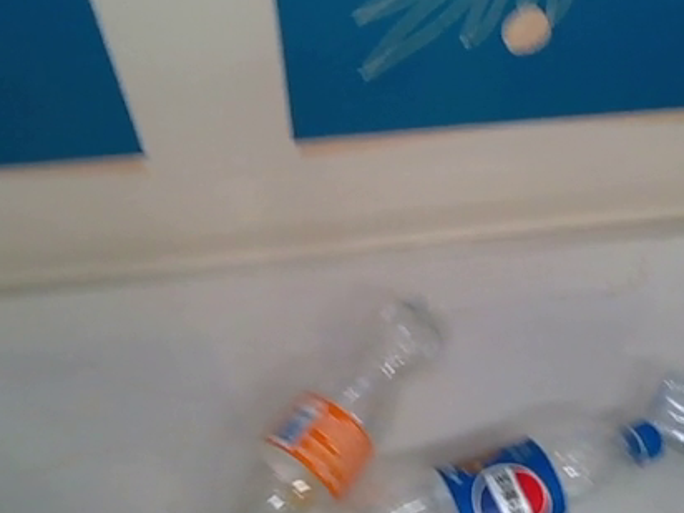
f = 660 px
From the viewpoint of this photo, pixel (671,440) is 493 mm away.
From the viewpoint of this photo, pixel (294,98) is 539 mm away.
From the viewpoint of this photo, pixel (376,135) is 572 mm away.
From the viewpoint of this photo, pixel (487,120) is 570 mm away.
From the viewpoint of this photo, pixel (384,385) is 508 mm away.
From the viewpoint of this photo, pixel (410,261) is 643 mm away.
